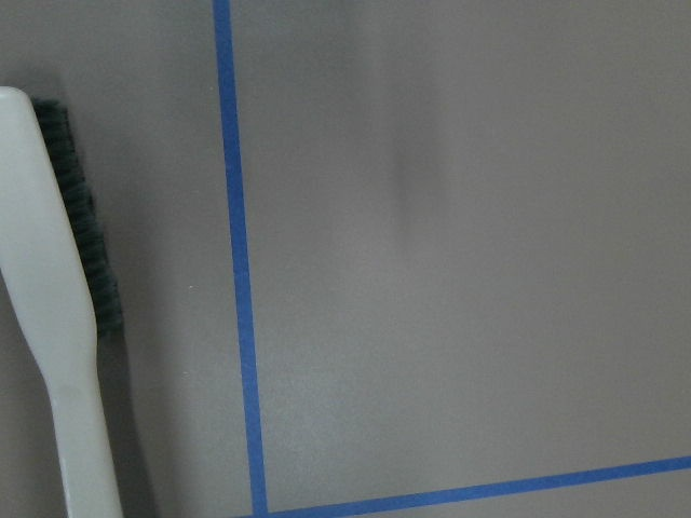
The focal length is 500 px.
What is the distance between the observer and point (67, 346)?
26.6 centimetres

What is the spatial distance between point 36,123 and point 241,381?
191 millimetres

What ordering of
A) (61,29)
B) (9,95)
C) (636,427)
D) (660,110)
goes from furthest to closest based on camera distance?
(636,427), (660,110), (61,29), (9,95)

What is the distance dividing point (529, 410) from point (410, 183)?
18.3cm

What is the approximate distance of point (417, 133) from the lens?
1.070ft

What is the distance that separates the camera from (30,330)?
263 millimetres

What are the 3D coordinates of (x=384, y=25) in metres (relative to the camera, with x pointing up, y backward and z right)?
(0.147, -0.316, 0.024)

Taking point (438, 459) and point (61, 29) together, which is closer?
point (61, 29)

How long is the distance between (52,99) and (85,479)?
0.711 ft

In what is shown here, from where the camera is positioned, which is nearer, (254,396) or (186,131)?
(186,131)

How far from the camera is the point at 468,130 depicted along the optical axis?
33.0 centimetres

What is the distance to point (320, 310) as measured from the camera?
0.330 meters

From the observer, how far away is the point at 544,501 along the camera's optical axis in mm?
366

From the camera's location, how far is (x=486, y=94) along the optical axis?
32.9 cm

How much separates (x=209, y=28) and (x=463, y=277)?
0.744ft

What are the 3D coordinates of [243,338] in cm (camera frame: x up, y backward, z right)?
(-5.3, -32.6, -6.7)

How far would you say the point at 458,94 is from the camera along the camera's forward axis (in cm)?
32.7

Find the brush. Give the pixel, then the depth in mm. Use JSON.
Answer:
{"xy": [54, 324], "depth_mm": 265}
